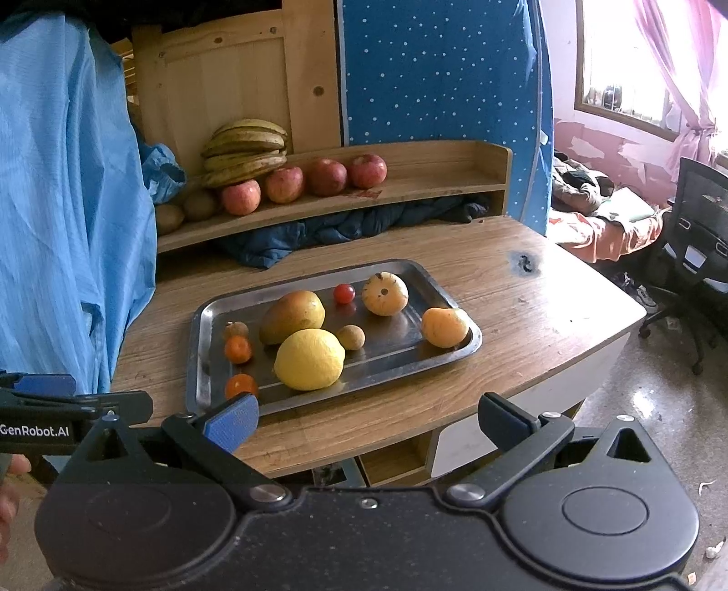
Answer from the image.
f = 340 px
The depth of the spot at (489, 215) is 24.8 in.
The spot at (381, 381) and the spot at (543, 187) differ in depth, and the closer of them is the spot at (381, 381).
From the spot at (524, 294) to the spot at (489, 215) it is 10.7 in.
